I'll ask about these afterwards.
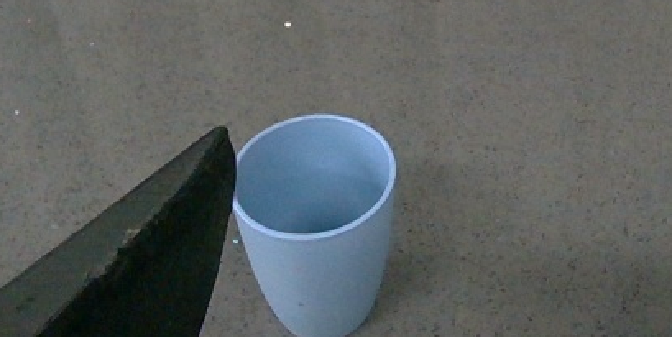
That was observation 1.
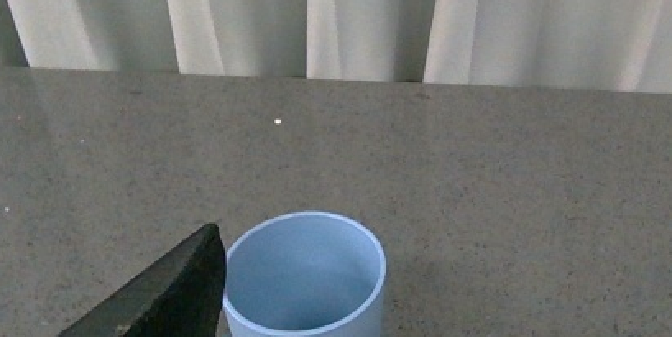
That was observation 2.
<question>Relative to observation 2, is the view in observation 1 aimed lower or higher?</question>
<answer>lower</answer>
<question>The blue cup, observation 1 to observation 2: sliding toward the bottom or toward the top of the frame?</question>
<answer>toward the bottom</answer>
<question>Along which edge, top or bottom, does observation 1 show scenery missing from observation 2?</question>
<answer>bottom</answer>
